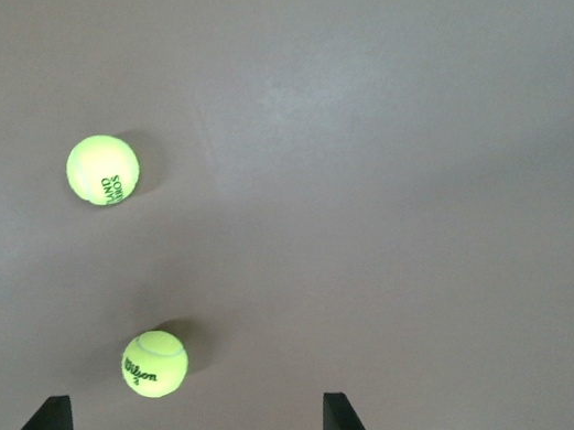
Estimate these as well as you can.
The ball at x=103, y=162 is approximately 66 mm in width.
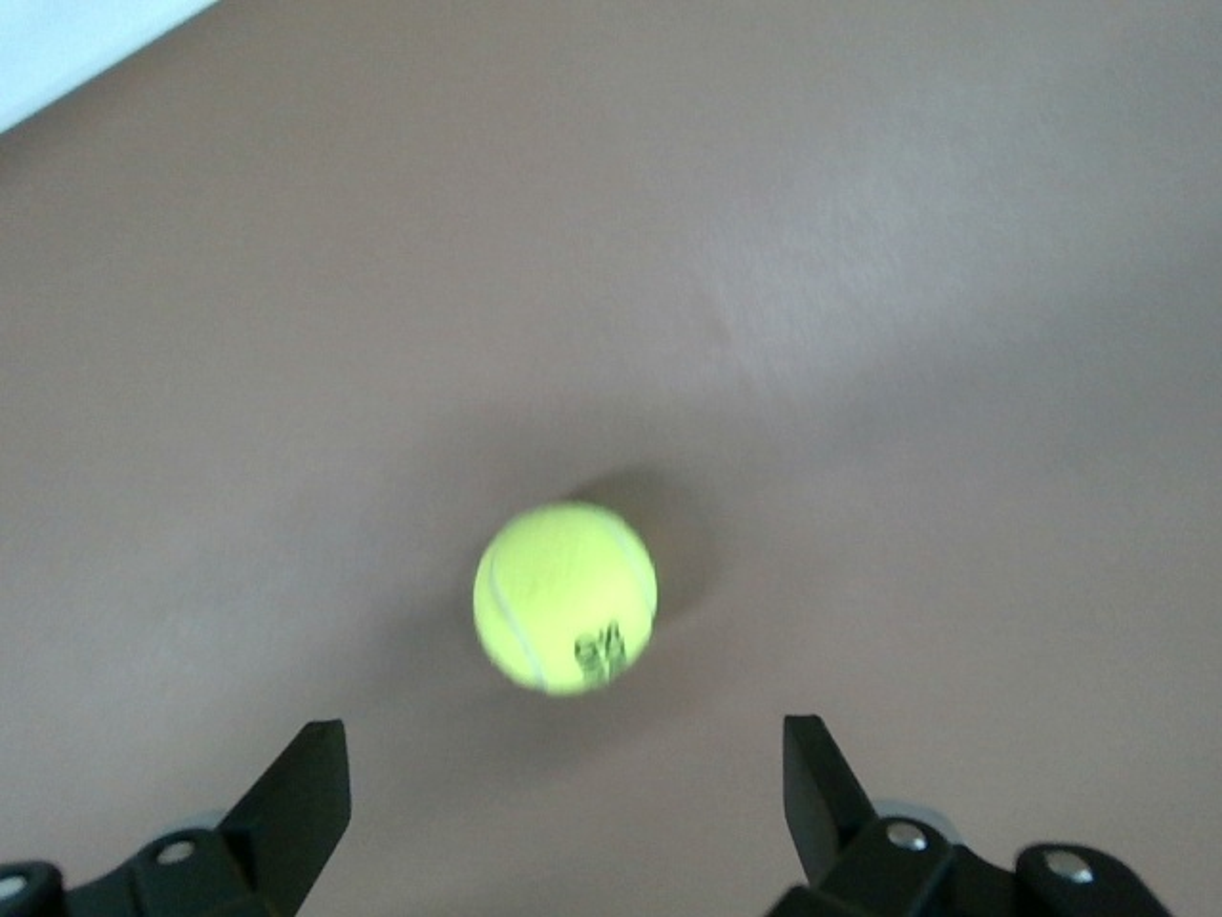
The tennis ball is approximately 64 mm in width.
